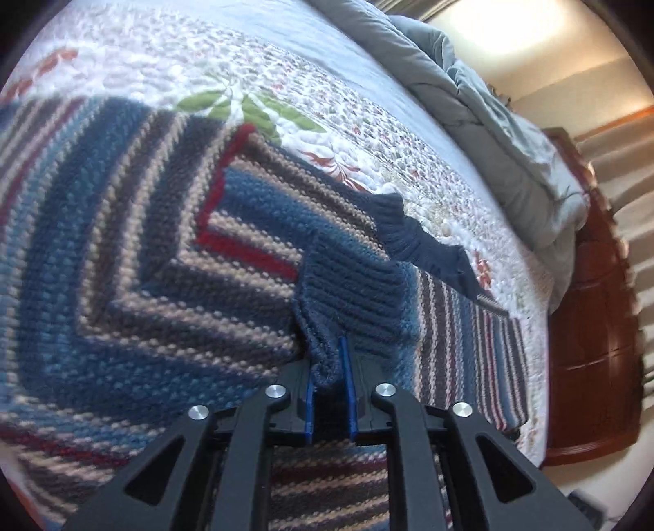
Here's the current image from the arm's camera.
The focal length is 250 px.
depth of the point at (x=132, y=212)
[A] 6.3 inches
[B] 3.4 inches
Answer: [B] 3.4 inches
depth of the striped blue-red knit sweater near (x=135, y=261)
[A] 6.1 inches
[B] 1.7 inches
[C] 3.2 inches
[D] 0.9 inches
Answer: [C] 3.2 inches
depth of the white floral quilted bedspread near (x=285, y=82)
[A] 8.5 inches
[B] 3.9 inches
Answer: [A] 8.5 inches
